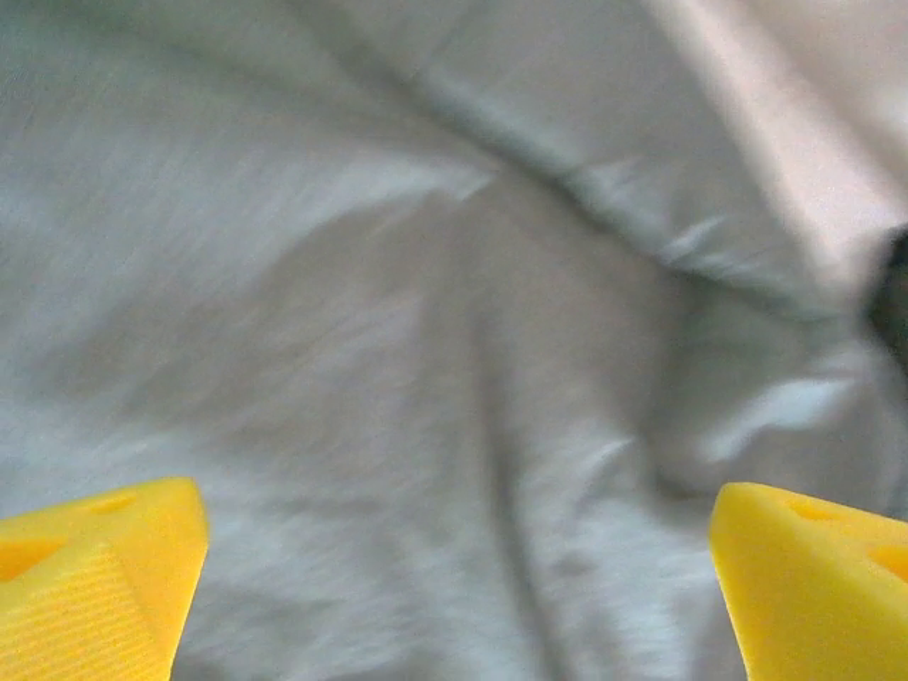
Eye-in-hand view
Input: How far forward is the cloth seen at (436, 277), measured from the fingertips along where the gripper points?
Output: That'd be 15.9 cm.
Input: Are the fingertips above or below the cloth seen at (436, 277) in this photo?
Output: In the photo, the fingertips are below the cloth seen at (436, 277).
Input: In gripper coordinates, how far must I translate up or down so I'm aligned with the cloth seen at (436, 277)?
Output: You'd move 2.5 cm down.
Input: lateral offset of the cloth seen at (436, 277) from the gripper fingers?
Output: For the cloth seen at (436, 277): 1.1 cm left.
